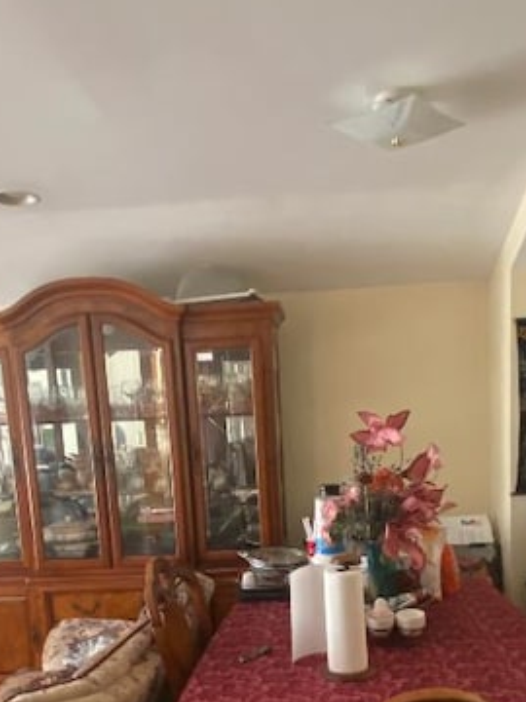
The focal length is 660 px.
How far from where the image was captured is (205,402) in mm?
3231

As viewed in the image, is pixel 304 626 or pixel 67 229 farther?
pixel 67 229

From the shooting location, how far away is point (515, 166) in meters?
2.59

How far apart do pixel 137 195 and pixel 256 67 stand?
39.5 inches

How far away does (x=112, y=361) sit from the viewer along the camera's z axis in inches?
128

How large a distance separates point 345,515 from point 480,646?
0.51 m

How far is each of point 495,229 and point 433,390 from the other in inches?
33.8

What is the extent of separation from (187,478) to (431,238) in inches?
62.3

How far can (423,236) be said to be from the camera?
3151 millimetres

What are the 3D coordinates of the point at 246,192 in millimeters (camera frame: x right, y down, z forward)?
(-48, -566, 2839)

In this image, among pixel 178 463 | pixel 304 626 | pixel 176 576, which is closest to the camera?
pixel 304 626

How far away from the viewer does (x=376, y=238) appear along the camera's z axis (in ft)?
10.4

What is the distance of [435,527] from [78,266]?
90.8 inches

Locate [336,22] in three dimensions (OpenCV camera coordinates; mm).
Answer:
(184, -721, 1766)

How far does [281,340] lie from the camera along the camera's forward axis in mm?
3621

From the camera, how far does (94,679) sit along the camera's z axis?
153 centimetres

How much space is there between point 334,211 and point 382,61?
3.60 feet

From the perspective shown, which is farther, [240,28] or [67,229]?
[67,229]

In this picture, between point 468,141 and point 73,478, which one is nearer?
point 468,141

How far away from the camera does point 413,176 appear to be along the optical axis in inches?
107

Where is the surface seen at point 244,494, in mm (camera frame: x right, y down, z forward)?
(-85, 739, 3207)

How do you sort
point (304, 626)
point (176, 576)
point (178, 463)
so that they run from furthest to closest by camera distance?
point (178, 463) > point (176, 576) > point (304, 626)

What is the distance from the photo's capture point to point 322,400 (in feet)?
11.7
